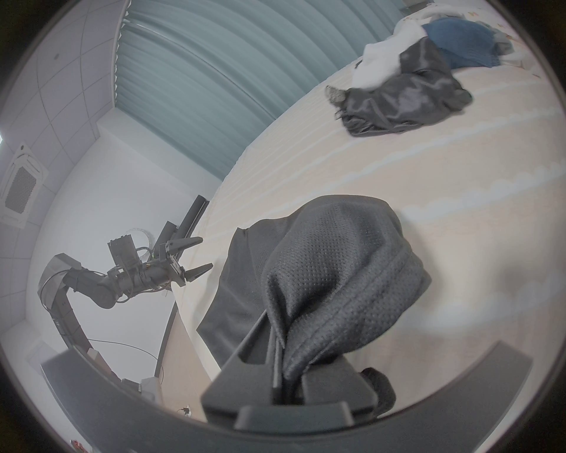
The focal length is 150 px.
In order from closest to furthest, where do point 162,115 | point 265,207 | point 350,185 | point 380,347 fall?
1. point 380,347
2. point 350,185
3. point 265,207
4. point 162,115

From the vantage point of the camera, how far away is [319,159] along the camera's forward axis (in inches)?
9.88

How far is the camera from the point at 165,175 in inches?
81.63

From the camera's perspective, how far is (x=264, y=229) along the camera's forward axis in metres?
0.241

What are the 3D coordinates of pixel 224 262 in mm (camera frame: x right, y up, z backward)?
(-131, -81, -330)

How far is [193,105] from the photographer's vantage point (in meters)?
1.378

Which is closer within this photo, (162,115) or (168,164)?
(162,115)

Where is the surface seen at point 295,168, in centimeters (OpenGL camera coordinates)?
(2.7, 12.1, -30.4)

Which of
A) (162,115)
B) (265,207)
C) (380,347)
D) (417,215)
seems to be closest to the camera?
(380,347)

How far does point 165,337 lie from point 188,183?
8.759ft

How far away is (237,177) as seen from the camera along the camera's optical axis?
2.631 ft

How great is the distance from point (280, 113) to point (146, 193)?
97.21 inches

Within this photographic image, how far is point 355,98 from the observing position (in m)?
0.169

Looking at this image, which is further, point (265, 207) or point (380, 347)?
point (265, 207)

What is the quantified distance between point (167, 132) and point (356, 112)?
2851 mm

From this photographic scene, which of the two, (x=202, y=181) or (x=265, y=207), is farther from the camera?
(x=202, y=181)

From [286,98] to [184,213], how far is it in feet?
7.859

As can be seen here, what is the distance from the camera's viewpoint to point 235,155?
201.2cm

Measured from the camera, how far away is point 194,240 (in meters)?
0.288

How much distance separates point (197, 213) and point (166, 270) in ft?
7.899

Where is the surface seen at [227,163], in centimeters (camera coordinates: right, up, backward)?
(-87.0, 98.8, -221.4)

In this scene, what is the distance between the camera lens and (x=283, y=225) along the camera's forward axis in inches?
8.36

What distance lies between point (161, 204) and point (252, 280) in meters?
2.885
